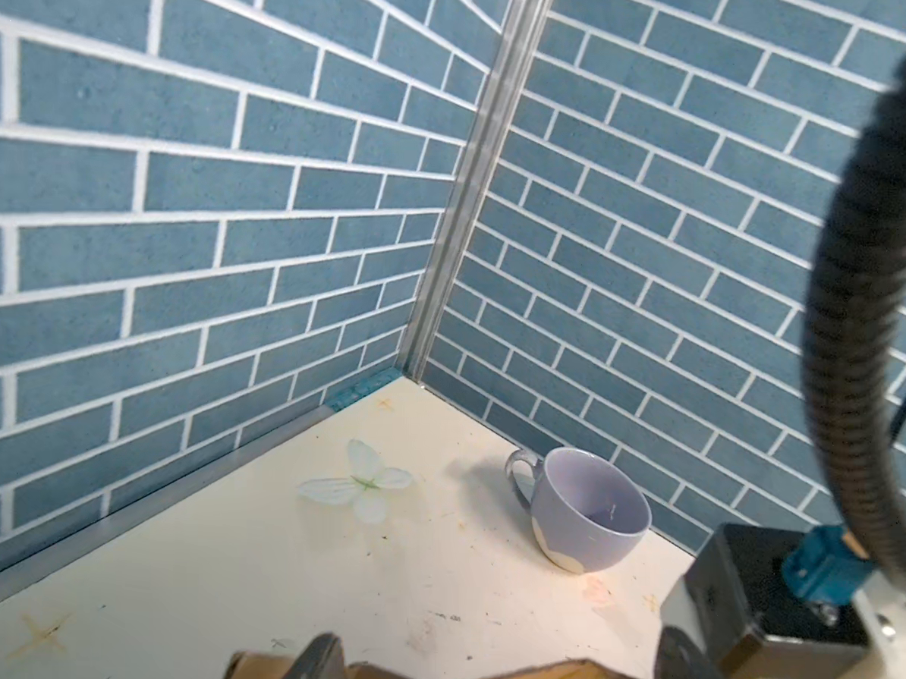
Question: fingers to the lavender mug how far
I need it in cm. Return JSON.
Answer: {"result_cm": 40.6}

